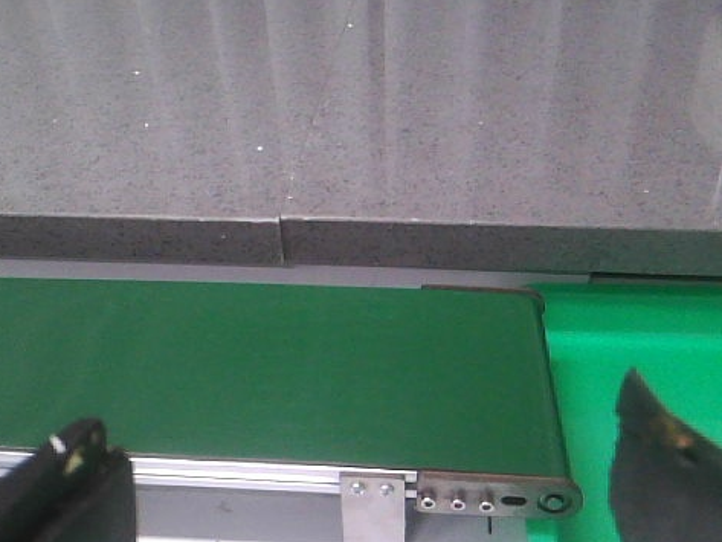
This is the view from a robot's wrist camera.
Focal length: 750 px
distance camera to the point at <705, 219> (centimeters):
52.1
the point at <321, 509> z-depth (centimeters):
44.8
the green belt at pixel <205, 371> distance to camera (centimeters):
44.3
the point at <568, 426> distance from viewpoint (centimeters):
49.7
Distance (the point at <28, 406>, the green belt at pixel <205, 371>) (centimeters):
9.9
